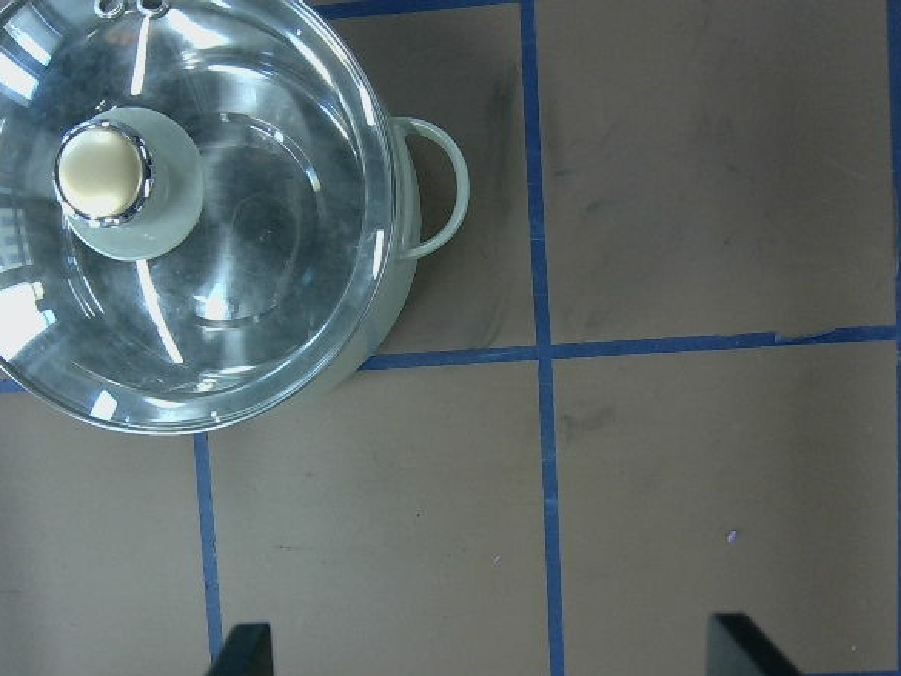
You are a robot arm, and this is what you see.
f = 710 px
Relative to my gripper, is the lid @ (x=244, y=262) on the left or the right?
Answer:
left
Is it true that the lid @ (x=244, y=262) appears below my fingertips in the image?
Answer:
no
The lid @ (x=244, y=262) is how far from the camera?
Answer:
432 mm
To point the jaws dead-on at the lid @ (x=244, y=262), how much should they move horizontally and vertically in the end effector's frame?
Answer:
127 mm left / 98 mm up
